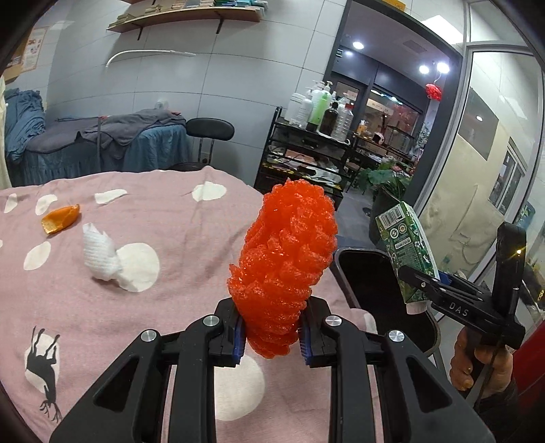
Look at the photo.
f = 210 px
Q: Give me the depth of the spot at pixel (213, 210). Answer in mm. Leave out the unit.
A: 322
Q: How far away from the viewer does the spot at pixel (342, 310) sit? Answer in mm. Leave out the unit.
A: 224
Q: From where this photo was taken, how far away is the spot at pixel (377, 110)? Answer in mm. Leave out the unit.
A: 3557
